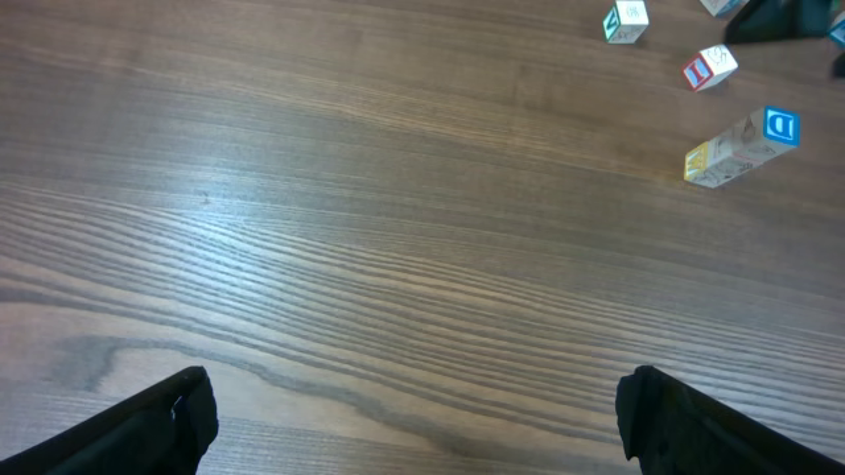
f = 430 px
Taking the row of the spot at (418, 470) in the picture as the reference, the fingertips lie above it.
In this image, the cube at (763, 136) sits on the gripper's right.
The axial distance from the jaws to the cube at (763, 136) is 0.266 metres.
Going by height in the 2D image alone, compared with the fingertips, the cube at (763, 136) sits higher.
